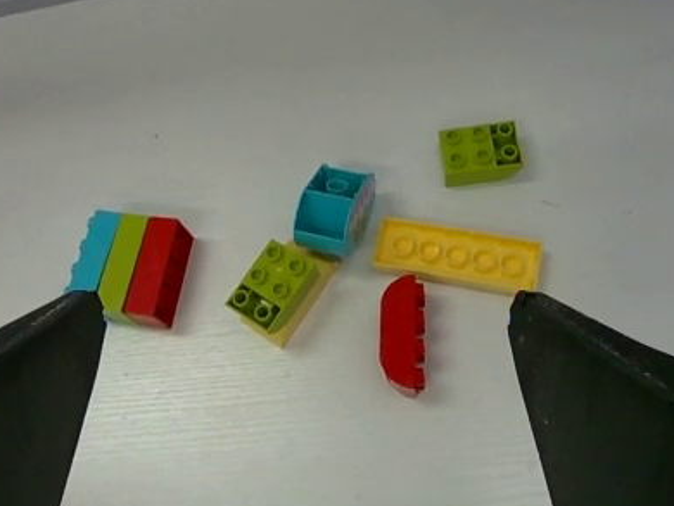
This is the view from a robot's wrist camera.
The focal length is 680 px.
Query: When shrinking the frame from the right edge only, which survives the crop longest, the blue brick at (94,249) or the green brick at (483,152)?
Result: the blue brick
Query: If the blue brick at (94,249) and the green brick at (483,152) swapped places, would the blue brick at (94,249) end up farther right in the picture?
Result: yes
